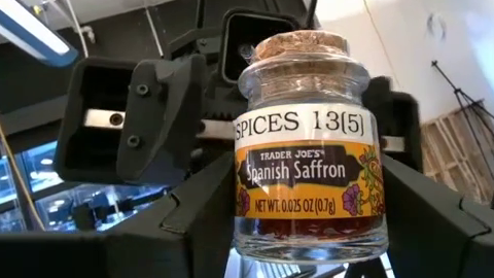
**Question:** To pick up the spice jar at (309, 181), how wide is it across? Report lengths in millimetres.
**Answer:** Looks like 40mm.

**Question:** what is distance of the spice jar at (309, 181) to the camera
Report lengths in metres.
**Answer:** Maybe 0.081m.

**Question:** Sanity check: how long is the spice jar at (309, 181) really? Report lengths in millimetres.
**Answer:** 62mm.

